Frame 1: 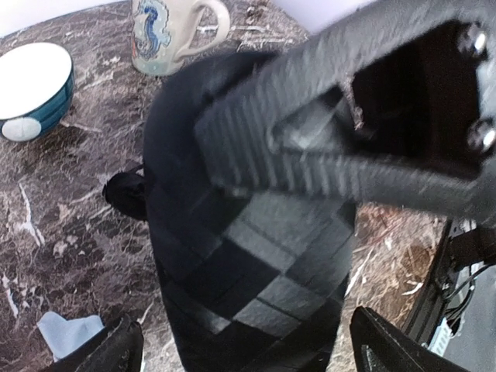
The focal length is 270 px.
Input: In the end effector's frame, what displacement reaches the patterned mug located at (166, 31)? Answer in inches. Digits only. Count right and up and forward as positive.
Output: (-3.4, 5.6, 9.4)
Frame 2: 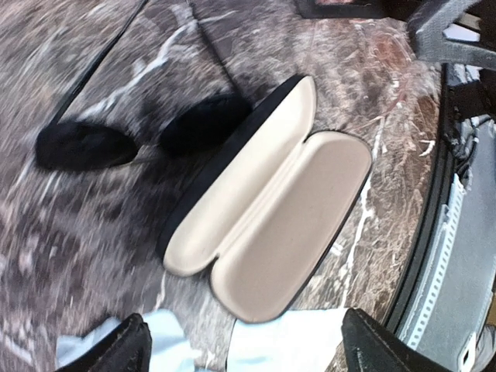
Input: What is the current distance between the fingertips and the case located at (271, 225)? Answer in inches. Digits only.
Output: 4.0
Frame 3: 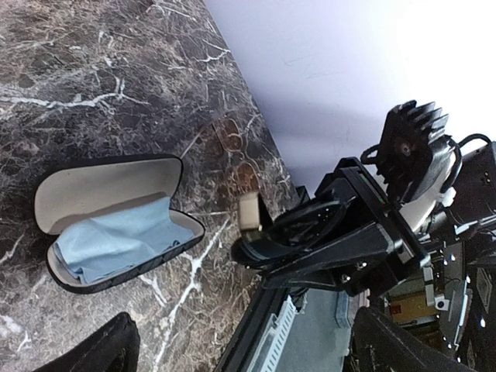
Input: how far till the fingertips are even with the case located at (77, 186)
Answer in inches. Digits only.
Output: 3.9
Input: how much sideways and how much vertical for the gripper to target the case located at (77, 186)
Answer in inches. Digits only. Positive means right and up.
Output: (-5.0, 0.6)
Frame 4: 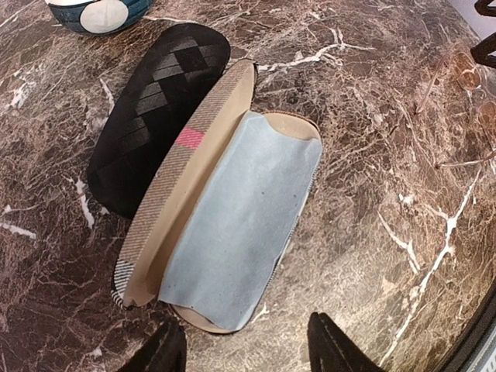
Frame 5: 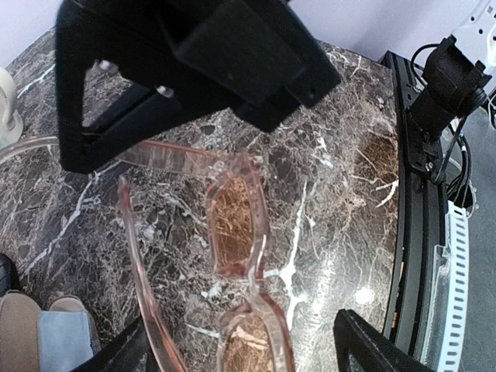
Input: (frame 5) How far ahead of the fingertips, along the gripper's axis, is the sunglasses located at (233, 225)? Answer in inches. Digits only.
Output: 5.8
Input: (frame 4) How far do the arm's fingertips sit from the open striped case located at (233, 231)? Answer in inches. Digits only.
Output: 3.3
